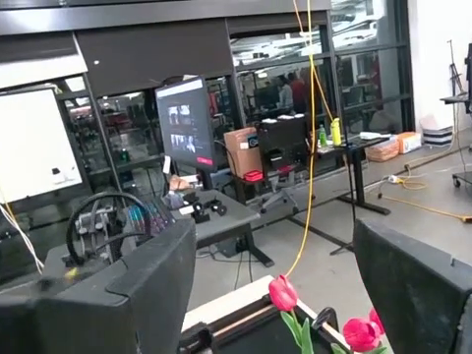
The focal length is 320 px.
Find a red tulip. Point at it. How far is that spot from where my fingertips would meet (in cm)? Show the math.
Where the fingertips would meet: pixel (283, 231), depth ≈ 10.9 cm
Red tulip: pixel (283, 295), depth ≈ 44.2 cm
Forward = object depth - fingertip depth = 44.2 - 10.9 = 33.3 cm
Right of the fingertips ≈ 3.3 cm
Down from the fingertips ≈ 14.6 cm
Total distance = √(forward² + right² + down²) = √(33.3² + 3.3² + 14.6²) = 36.5 cm
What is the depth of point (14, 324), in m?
0.03
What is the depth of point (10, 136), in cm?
270.7
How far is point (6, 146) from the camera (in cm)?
270.3
